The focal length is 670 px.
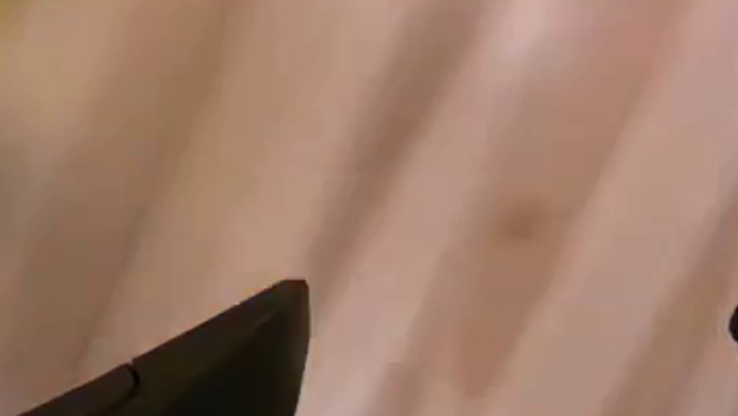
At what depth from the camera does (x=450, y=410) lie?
0.253 metres

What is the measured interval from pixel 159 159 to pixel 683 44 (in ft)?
0.604

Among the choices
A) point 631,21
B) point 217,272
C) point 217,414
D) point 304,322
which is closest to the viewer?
point 217,414

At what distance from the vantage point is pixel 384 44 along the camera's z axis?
0.732 feet

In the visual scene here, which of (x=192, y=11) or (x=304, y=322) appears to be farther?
(x=192, y=11)

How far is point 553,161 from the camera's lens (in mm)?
230

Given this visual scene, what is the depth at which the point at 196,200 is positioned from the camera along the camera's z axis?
0.238 m

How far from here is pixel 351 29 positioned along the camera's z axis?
0.731 feet

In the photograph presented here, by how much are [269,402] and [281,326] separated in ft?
0.034

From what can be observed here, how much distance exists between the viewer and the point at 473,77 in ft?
0.736

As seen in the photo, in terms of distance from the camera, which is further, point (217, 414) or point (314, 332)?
point (314, 332)

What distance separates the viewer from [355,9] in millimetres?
221

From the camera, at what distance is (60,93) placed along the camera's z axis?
23.1 centimetres

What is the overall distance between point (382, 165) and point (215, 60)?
65 mm

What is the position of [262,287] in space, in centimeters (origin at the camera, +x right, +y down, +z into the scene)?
(-3.6, 2.8, 24.4)

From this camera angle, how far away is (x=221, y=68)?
227mm

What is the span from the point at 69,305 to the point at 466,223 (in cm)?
14.1

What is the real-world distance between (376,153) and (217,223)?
0.060m

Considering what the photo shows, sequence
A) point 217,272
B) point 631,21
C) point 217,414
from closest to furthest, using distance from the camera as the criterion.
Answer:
point 217,414 < point 631,21 < point 217,272

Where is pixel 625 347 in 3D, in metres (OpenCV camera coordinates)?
(0.098, 0.053, 0.244)

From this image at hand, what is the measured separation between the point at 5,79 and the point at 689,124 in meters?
0.231

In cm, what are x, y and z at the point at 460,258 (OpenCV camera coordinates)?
(3.3, 1.8, 23.9)
